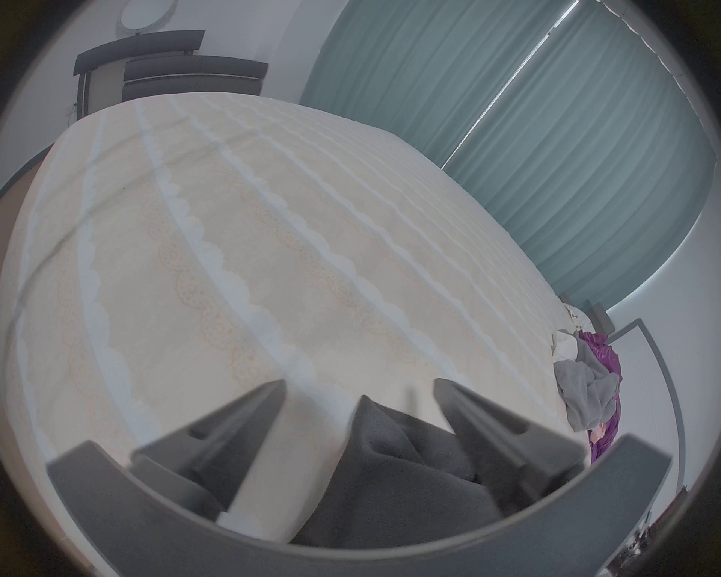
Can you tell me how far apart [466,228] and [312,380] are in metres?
0.446

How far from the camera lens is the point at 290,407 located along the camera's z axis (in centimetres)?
8.2

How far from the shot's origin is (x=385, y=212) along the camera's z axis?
0.238 meters

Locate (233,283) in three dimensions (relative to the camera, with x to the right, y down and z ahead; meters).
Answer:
(-0.075, -0.004, 0.102)

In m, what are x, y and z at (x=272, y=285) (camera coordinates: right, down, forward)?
(-0.054, -0.002, 0.114)

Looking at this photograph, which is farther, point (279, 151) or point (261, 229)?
point (279, 151)

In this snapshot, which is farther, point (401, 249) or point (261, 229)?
point (401, 249)

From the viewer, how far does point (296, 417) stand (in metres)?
0.080

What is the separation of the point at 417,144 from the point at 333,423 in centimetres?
165.4

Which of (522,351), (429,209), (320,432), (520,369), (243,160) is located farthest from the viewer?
(429,209)

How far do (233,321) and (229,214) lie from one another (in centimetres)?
8.8

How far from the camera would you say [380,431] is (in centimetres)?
8.5

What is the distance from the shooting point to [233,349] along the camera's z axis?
0.276ft

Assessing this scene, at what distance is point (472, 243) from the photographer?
0.352 meters

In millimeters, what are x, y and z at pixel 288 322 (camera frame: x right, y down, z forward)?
(-41, 19, 107)

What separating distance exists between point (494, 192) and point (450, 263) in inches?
51.30

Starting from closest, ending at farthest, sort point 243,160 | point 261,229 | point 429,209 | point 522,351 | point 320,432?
1. point 320,432
2. point 261,229
3. point 243,160
4. point 522,351
5. point 429,209

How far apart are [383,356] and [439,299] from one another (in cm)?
9.7

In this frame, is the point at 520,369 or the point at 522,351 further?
the point at 522,351

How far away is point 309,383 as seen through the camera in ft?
0.305

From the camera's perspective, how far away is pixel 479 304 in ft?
0.738

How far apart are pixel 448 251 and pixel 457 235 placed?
9.1cm

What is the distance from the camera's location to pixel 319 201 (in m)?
0.186
